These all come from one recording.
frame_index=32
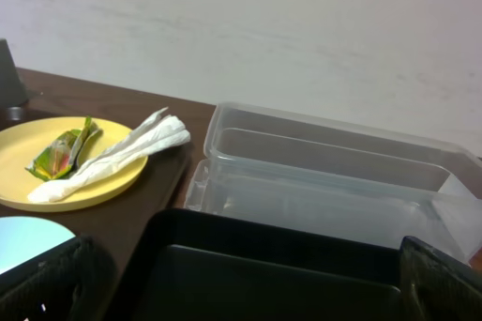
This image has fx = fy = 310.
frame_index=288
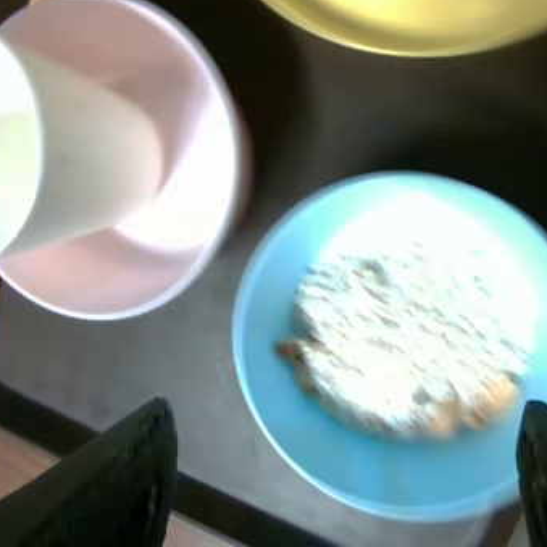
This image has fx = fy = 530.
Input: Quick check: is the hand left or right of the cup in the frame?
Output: Right.
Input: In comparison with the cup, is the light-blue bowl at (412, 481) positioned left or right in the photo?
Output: Right.
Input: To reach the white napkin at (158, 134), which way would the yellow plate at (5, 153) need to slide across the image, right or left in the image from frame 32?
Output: Right.
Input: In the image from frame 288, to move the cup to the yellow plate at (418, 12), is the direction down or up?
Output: Up.
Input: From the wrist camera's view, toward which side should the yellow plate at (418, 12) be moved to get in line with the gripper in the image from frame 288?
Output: Left.
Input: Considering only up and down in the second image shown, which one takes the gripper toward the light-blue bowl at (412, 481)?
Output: Down.
